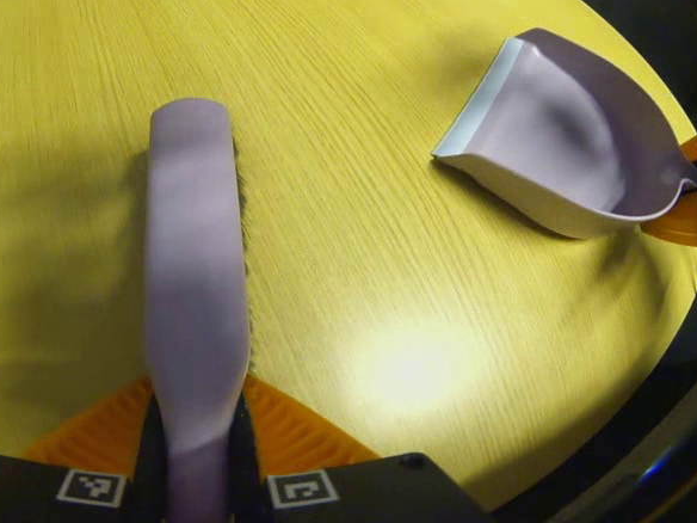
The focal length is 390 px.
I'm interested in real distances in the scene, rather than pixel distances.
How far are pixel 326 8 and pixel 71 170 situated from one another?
8.71 inches

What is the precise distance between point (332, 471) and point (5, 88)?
295 mm

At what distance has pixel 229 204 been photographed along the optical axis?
0.133m

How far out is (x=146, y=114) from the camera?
0.171 meters

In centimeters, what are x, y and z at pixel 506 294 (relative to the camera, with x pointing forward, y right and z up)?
(20.1, 9.1, -2.3)

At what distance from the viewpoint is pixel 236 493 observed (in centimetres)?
8.1

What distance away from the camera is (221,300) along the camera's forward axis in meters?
0.120

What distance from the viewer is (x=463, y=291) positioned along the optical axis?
0.638 feet

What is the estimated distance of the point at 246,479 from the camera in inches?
3.36

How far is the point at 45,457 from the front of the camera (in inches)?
2.62

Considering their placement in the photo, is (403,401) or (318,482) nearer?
(318,482)

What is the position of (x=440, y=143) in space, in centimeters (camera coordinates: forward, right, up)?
(21.0, 5.8, 7.2)

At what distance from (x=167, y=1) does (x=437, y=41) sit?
8.15 inches

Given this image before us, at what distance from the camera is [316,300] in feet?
0.572

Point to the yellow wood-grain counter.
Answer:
(2, 222)

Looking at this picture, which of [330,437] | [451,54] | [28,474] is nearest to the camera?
[28,474]

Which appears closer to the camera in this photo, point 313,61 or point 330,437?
point 330,437

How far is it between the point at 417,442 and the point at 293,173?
0.166 metres
